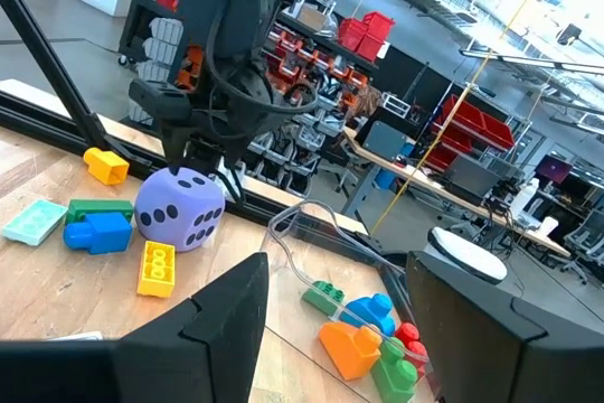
Which side of centre, right or left, is the only one the yellow brick located at (157, 275) is absent from?
Answer:
right
If you scatter-plot the objects' pixel coordinates on matplotlib's default y-up axes without inverting them, which of the yellow brick located at (157, 275) or the purple die located at (179, 207) is plotted higher?
Answer:
the yellow brick
If the picture loses rows of pixels from its top, does the purple die located at (179, 207) outlast the yellow brick located at (157, 275)?
Answer:
no
